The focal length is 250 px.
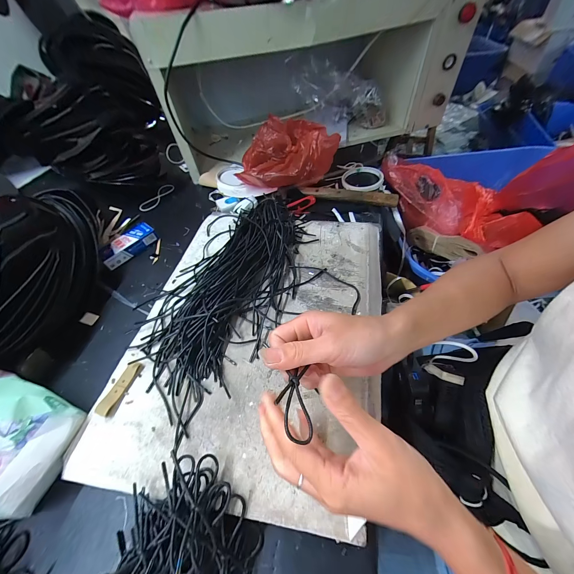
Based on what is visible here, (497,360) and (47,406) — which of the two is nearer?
(47,406)

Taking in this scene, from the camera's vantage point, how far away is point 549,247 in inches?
10.16

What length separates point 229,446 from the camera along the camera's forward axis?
0.249 m

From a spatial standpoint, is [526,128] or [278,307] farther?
[526,128]

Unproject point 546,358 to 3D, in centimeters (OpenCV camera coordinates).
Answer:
(23.9, 6.6, 23.2)

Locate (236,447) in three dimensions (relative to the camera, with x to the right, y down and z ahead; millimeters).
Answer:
(-49, 158, 248)

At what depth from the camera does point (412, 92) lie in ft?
1.892

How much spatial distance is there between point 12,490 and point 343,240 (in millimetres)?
460

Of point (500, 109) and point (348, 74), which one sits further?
point (500, 109)

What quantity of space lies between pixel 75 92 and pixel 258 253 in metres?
0.598

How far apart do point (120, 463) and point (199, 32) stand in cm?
68.2

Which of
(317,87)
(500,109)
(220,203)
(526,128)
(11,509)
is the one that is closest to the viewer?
(11,509)

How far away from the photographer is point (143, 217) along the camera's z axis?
0.546 meters

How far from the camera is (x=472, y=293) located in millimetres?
273

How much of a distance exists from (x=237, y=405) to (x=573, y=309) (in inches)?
12.41

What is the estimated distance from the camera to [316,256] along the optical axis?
0.396m

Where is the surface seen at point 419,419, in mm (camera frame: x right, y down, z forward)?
(168, 168, 320)

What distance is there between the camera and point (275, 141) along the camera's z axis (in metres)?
0.580

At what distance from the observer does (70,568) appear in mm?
226

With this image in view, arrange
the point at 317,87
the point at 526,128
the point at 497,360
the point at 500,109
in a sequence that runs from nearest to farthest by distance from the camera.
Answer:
the point at 497,360
the point at 317,87
the point at 526,128
the point at 500,109

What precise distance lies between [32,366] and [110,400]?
0.144 metres

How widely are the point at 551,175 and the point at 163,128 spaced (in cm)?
94.5

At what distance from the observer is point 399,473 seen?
0.158 meters
